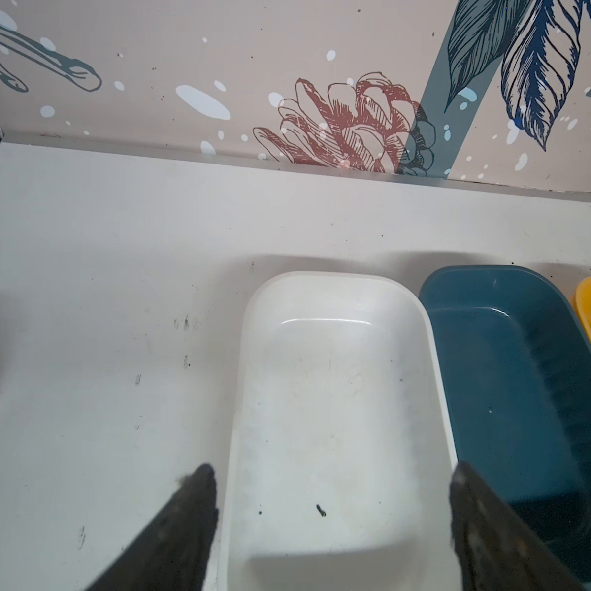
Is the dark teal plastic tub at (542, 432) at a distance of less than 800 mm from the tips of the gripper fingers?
Yes.

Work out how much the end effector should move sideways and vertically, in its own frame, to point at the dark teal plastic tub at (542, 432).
The gripper should go 212 mm right and 182 mm down.

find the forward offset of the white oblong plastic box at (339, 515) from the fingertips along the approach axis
That'd be 100 mm.

